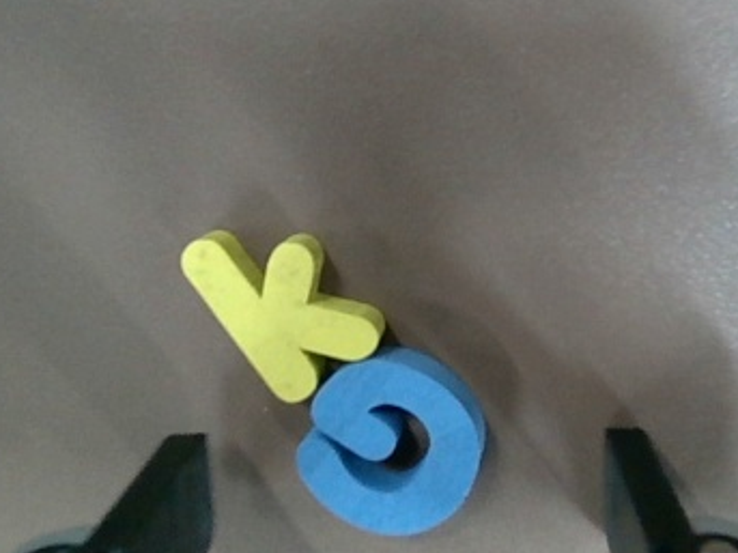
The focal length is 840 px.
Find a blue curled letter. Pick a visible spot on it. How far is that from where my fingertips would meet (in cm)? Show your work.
Where the fingertips would meet: pixel (404, 463), depth ~ 16.4 cm
Blue curled letter: pixel (360, 405), depth ~ 14.3 cm
Ahead = object depth - fingertip depth = 14.3 - 16.4 = -2.1 cm
Right of the fingertips ~ -0.6 cm
Down from the fingertips ~ -1.8 cm
Distance = sqrt(ahead**2 + right**2 + down**2) = sqrt((-2.1)**2 + (-0.6)**2 + (-1.8)**2) = 2.8 cm
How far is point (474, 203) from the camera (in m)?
0.14
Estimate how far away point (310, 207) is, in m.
0.15
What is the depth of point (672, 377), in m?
0.14
